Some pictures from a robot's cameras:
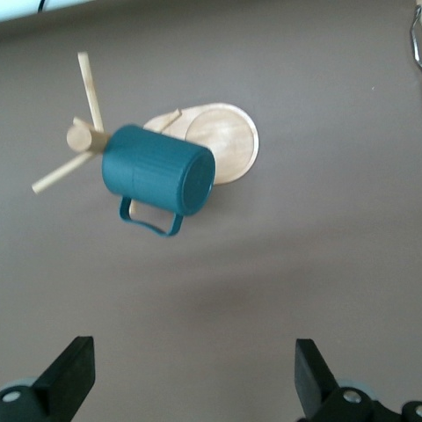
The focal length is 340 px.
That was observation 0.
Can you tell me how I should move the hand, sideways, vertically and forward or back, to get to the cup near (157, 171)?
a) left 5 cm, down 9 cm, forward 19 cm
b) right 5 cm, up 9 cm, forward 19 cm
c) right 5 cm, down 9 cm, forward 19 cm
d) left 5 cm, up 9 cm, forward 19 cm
d)
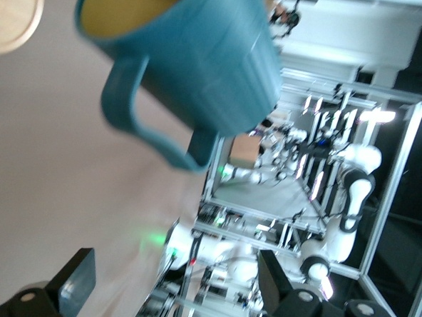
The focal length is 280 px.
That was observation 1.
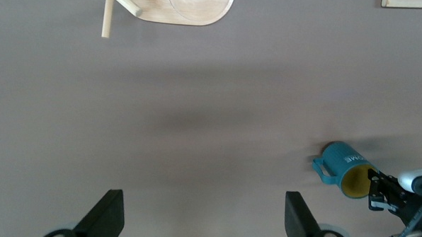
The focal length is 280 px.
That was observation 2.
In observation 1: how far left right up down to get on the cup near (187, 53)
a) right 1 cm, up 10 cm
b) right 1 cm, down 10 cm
a)
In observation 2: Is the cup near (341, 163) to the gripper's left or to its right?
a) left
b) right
b)
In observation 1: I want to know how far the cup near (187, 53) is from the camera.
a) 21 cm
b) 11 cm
b)
